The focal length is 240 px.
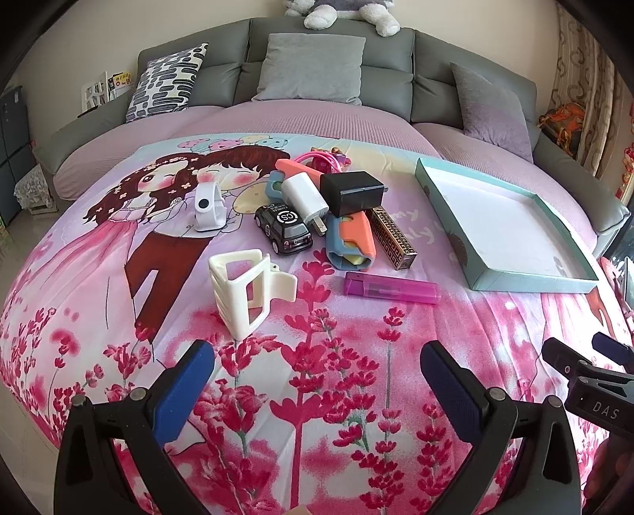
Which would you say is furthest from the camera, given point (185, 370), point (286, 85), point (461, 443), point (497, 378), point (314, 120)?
point (286, 85)

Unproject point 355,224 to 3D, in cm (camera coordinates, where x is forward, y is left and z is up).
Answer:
(21.4, -3.5, 4.4)

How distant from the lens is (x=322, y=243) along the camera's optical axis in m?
0.22

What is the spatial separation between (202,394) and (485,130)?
1.09 m

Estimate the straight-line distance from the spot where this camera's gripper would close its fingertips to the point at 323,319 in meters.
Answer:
0.04

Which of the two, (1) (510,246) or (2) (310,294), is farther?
(1) (510,246)

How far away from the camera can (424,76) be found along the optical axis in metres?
0.75

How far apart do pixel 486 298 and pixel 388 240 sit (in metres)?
0.11

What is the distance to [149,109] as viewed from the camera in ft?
2.33

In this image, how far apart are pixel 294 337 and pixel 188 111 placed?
1061 millimetres

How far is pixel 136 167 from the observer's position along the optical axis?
0.32 meters

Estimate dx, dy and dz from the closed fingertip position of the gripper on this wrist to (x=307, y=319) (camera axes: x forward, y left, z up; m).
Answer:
(0.036, 0.005, 0.002)

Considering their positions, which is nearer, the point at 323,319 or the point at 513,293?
the point at 323,319

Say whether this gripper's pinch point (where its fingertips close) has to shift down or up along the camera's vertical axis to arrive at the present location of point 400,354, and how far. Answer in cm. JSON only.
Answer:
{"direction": "down", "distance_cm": 2.0}

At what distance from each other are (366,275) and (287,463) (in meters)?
0.14

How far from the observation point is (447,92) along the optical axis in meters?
0.72

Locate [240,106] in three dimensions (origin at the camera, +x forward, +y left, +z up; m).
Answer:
(0.664, 0.260, 0.572)

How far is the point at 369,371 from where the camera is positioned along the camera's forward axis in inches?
5.54

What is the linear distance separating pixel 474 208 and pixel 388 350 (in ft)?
0.90

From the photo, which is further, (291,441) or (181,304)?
(181,304)

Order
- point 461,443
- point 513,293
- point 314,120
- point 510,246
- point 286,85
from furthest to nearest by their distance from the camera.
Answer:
point 286,85 → point 314,120 → point 510,246 → point 513,293 → point 461,443

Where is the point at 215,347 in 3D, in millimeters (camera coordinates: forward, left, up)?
(145, 66, -49)

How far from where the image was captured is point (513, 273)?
0.17 meters

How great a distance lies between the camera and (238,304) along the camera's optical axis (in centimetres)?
13.1

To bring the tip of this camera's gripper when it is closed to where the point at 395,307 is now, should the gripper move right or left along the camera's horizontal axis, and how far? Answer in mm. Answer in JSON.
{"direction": "right", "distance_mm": 61}

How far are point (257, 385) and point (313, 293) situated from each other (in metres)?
0.08

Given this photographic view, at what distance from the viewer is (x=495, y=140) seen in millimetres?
662
